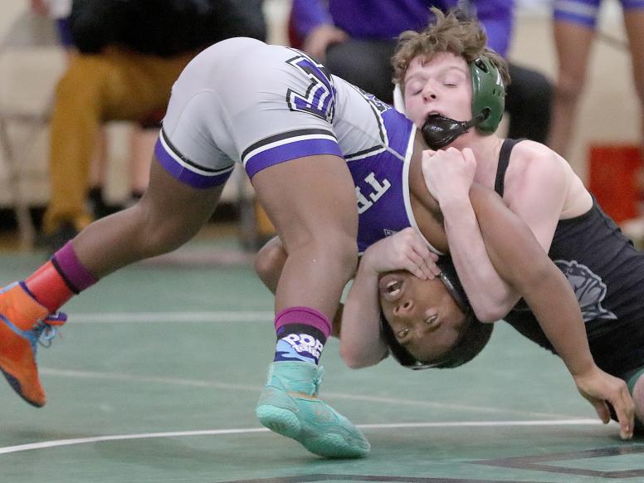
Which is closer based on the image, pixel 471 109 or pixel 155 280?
pixel 471 109

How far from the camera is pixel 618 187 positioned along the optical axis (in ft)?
58.2

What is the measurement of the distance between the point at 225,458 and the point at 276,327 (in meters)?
0.27

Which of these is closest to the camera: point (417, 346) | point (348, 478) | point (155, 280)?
point (348, 478)

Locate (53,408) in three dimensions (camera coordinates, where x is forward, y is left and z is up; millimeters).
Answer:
(6417, 613, -382)

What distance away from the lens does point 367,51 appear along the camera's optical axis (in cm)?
1169

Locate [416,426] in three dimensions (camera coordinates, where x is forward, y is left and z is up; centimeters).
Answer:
(603, -20, -40)

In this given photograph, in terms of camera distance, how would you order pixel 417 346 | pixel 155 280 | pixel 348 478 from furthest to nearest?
1. pixel 155 280
2. pixel 417 346
3. pixel 348 478

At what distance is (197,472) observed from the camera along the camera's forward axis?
501cm

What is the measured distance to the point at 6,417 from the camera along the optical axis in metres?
6.21

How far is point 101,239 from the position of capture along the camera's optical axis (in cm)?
629

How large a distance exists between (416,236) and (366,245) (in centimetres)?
32

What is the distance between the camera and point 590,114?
19.1 m

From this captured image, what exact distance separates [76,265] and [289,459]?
3.85 feet

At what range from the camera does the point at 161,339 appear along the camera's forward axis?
28.4 feet

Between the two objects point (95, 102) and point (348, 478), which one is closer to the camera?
point (348, 478)

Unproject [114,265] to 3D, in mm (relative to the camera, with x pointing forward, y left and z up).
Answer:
(6353, 468, -55)

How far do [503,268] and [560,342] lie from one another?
0.68ft

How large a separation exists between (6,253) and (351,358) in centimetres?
838

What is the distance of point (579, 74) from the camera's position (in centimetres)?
1382

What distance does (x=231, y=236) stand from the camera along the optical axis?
17054 mm

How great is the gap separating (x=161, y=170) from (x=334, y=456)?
104 cm

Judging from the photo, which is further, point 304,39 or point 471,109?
point 304,39
